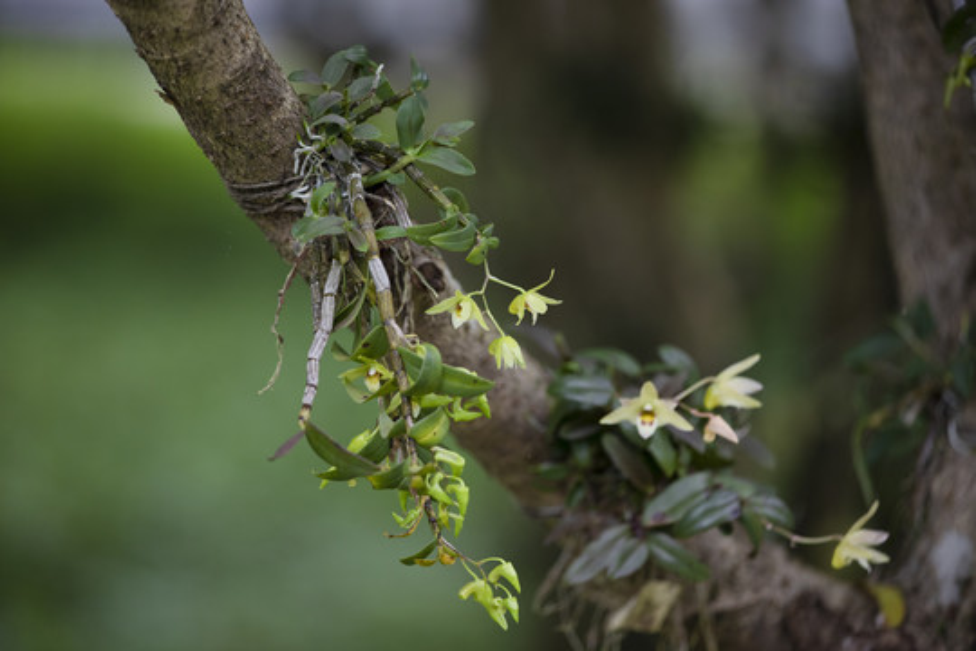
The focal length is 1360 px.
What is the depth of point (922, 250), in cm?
77.3
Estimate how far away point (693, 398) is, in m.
0.675
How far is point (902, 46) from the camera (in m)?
0.728
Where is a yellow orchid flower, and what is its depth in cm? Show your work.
Location: (647, 413)
Edges: (600, 418), (691, 425)
Size in pixels = sqrt((691 - 600)^2 + (425 - 418)^2) = 91 px
Real size ≈ 4.1 cm
Depth = focal length * real size / size in pixels = 1360 * 4.1 / 91 = 61.3 cm
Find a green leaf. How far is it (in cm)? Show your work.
Location: (338, 454)
Edges: (306, 433), (369, 474)
Size in pixels = sqrt((369 - 306)^2 + (474 - 433)^2) = 75 px
Real size ≈ 2.8 cm
Depth = focal length * real size / size in pixels = 1360 * 2.8 / 75 = 50.8 cm
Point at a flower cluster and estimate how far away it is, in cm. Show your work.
Location: (714, 398)
Edges: (602, 424), (761, 387)
Size in pixels = sqrt((761 - 602)^2 + (424 - 387)^2) = 163 px
Real size ≈ 7.3 cm
Depth = focal length * real size / size in pixels = 1360 * 7.3 / 163 = 60.9 cm
